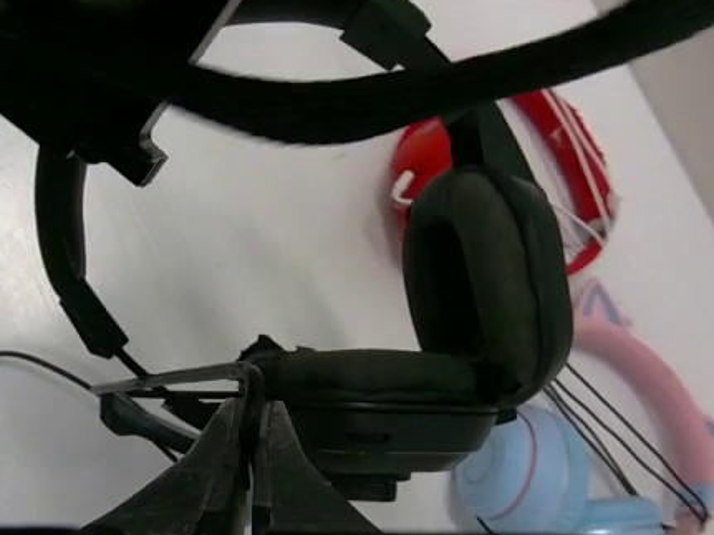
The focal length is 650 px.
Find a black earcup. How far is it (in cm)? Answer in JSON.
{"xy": [487, 294], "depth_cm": 22.7}
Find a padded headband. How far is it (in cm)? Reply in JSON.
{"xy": [708, 451], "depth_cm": 46.4}
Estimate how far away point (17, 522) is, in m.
0.354
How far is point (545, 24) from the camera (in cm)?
55.7
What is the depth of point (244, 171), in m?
0.440
